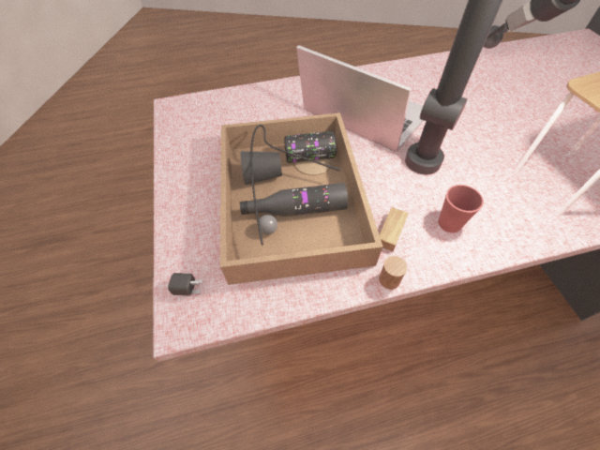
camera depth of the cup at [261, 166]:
0.763 meters
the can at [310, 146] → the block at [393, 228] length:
0.275 meters
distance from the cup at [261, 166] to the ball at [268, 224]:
0.147 meters
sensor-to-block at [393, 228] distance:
0.703 meters
